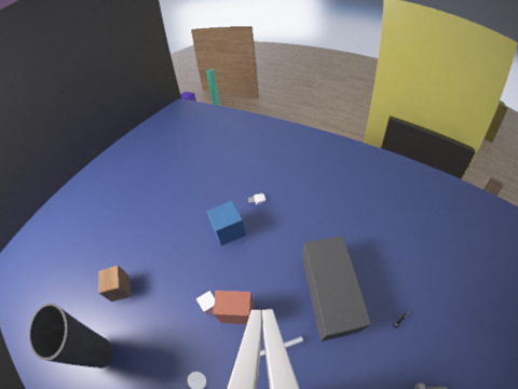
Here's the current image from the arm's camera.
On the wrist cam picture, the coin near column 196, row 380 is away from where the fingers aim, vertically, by 16.8 cm down.
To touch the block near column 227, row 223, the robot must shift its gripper 5.0 cm left, 1.1 cm up and 22.5 cm forward.
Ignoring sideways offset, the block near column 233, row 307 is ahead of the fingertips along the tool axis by 12.5 cm.
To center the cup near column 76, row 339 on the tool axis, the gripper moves 21.1 cm left and 9.6 cm down.
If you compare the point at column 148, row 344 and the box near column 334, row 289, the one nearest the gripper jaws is the box near column 334, row 289.
